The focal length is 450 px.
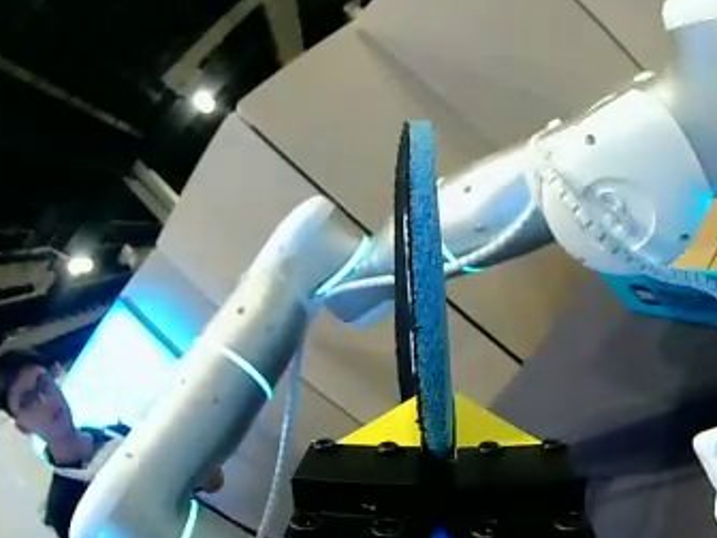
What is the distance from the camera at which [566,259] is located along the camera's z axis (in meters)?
1.924

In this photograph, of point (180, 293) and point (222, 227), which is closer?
point (222, 227)

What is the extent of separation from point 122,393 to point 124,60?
13.683ft

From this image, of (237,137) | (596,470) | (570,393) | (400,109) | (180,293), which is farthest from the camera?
(180,293)

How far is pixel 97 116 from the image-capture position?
4662 mm

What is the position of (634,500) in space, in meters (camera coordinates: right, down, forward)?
(0.355, 0.329, 0.468)

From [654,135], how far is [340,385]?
78.03 inches

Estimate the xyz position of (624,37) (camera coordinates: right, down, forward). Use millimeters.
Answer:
(1191, -1070, 1604)

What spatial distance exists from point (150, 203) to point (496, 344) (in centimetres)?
543.5

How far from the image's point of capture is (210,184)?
1.769m

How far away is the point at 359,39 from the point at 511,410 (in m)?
1.673

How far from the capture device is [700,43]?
128 mm

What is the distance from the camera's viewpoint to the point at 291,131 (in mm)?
1664

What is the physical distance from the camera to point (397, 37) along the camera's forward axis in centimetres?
183.4

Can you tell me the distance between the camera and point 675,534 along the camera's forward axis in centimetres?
37.3

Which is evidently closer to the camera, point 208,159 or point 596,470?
point 596,470

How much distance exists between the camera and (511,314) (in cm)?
177.6
